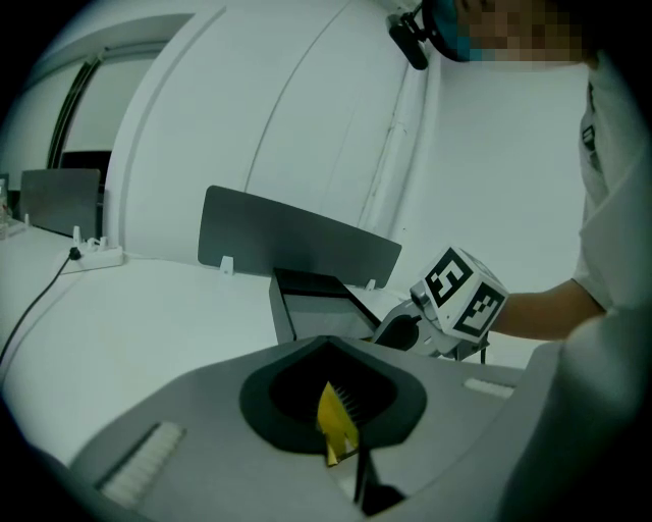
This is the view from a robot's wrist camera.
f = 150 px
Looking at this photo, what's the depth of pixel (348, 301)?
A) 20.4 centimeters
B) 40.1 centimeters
B)

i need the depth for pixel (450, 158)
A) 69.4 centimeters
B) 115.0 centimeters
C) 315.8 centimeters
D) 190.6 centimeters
A)

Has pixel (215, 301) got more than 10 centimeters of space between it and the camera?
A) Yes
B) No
A)

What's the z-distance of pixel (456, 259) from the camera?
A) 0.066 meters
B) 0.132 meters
B)

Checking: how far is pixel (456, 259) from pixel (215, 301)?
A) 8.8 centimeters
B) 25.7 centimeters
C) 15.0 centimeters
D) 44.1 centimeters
D)

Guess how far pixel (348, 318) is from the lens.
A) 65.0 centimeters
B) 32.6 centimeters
B)

